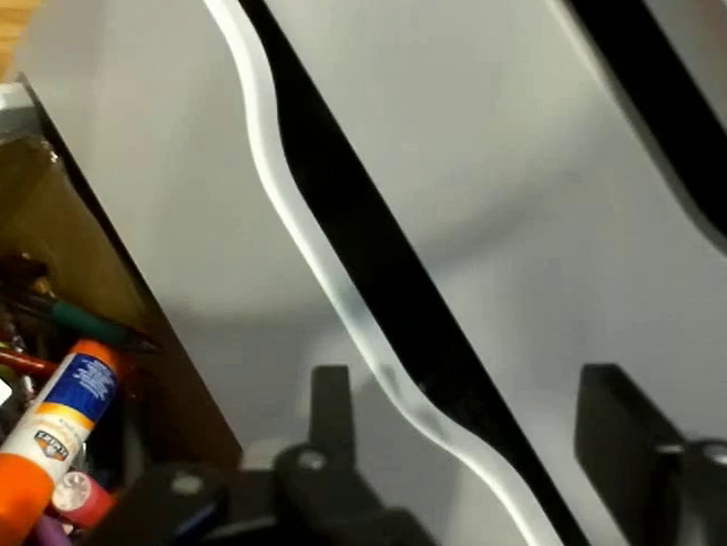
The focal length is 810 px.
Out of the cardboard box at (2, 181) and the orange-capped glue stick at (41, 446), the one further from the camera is the cardboard box.
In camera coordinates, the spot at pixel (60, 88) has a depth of 13.0 inches.
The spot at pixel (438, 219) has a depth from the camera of 10.9 inches.
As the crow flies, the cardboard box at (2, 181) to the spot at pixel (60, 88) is 2.8 inches.
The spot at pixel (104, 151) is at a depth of 12.7 inches.
